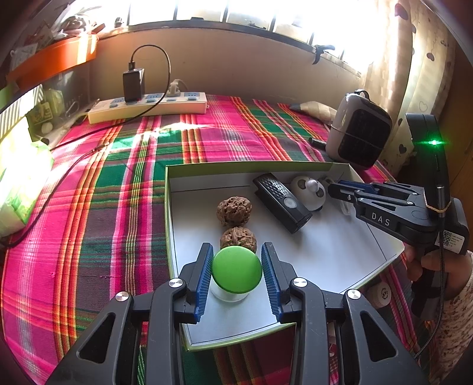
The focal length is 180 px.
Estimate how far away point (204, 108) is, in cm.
31.8
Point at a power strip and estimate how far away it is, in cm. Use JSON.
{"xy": [188, 102], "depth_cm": 30.0}
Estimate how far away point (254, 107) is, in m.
0.406
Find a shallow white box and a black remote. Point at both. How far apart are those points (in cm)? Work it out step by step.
Shallow white box: at (337, 251), depth ~ 16.8 cm
Black remote: at (281, 202), depth ~ 16.7 cm
Offset across the image ~ 8.4 cm
Depth offset = 16.8 - 16.7 = 0.1 cm
Distance = sqrt(offset across the image**2 + depth offset**2) = sqrt(8.4**2 + 0.1**2) = 8.4 cm
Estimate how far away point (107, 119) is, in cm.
26.9
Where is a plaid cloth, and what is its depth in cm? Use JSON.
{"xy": [96, 243], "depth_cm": 12.7}
